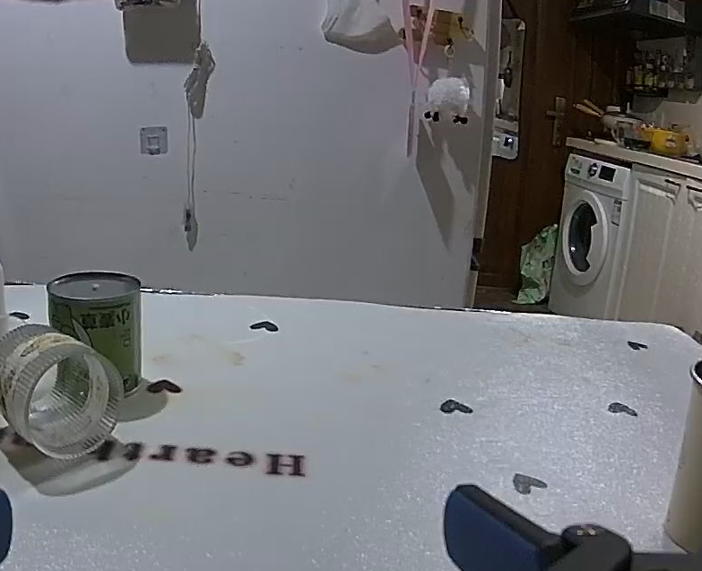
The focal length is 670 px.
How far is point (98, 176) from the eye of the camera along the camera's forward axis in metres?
1.255

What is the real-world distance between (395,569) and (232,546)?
0.086m

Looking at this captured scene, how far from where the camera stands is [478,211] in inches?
53.04

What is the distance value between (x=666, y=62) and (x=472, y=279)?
7.636ft

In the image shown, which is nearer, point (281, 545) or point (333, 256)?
point (281, 545)

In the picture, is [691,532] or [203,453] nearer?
[691,532]

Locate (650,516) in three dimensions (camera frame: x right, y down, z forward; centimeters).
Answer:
(19.9, 14.3, 38.3)

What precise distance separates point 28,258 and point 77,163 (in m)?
0.231

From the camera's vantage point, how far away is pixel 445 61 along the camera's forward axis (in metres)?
1.240

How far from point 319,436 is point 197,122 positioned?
3.089ft

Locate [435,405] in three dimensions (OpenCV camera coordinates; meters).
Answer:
(0.068, 0.093, 0.518)

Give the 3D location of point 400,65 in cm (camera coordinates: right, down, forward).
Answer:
(10.5, -42.4, 124.9)

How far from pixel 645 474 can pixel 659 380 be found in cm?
20.6

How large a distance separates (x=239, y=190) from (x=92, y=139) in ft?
1.029

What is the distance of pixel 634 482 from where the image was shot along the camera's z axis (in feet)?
1.387

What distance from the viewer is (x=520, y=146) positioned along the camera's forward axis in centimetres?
335.8

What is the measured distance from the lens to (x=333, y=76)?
1247 mm

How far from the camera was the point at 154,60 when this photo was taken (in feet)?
3.950

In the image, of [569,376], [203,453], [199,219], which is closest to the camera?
[203,453]

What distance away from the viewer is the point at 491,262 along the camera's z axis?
350.5 cm

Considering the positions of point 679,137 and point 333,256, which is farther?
point 679,137

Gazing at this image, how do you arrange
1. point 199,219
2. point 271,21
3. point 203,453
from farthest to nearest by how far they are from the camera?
point 199,219
point 271,21
point 203,453

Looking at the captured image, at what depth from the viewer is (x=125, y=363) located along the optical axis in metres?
0.470
